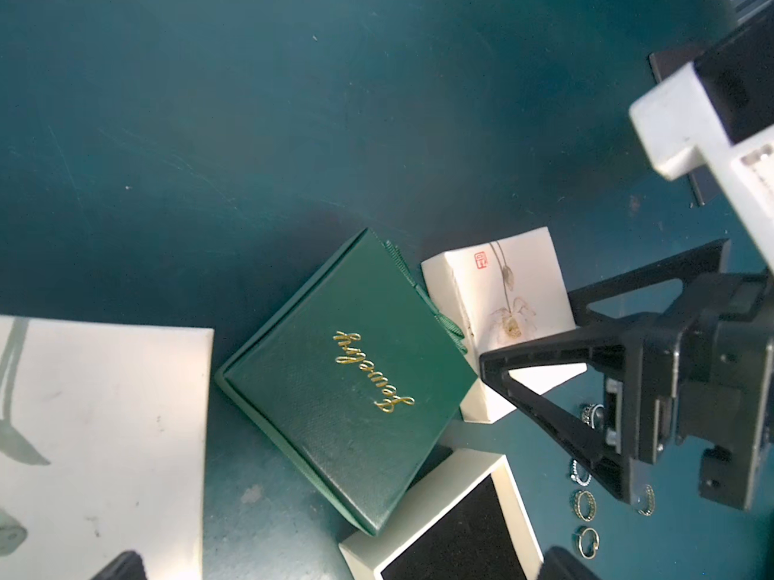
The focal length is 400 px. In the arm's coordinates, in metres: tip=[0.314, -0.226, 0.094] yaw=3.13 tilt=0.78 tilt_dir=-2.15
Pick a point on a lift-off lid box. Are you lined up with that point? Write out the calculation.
Lift-off lid box: pixel (450, 562)
Going straight down, the gripper lands at: (252, 480)
Error right in the picture ≈ 0.086 m
Error up in the picture ≈ -0.038 m
Picture right, in the arm's axes = (cos(yaw), sin(yaw)) = (cos(3.13), sin(3.13)) = (-1.000, 0.012)
Picture up, in the arm's axes = (-sin(yaw), cos(yaw)) = (-0.012, -1.000)
Move = error right × picture right + error up × picture up = 0.086 × (-1.000, 0.012) + (-0.038) × (-0.012, -1.000) = (-0.086, 0.039) m
Goal = tip + move = (0.314, -0.226) + (-0.086, 0.039) = (0.228, -0.187) m
Length of the move = √((-0.086)² + 0.039²) = 0.094 m
Lined up (within 0.02 m)? 0.094 ≥ 0.02, so no
